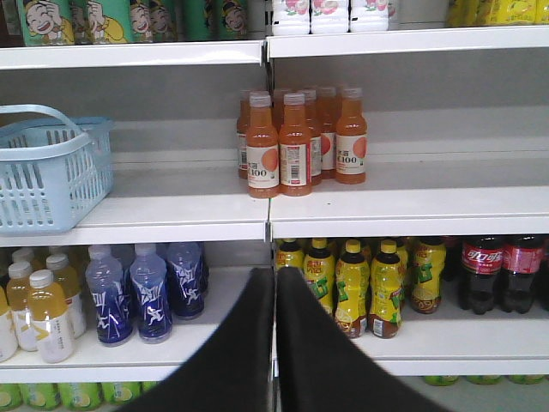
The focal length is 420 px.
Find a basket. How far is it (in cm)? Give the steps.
Location: (56, 167)
Edge pixels: (56, 111), (56, 232)
Size in pixels = 232 − 111 = 121 px
Physical size ≈ 19.9 cm
Depth = focal length × physical size ÷ size in pixels = 420 × 19.9 ÷ 121 = 69.1 cm
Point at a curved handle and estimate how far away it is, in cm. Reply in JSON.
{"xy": [29, 107], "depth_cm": 65.3}
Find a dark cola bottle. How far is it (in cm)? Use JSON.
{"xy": [483, 251], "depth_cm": 89.8}
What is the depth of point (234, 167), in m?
1.050
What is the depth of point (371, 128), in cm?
103.2
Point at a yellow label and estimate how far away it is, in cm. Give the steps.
Location: (386, 275)
Edge pixels: (373, 291), (401, 291)
Size in pixels = 401 − 373 = 28 px
Physical size ≈ 5.5 cm
Depth = focal length × physical size ÷ size in pixels = 420 × 5.5 ÷ 28 = 82.5 cm
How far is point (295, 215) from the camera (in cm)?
76.1
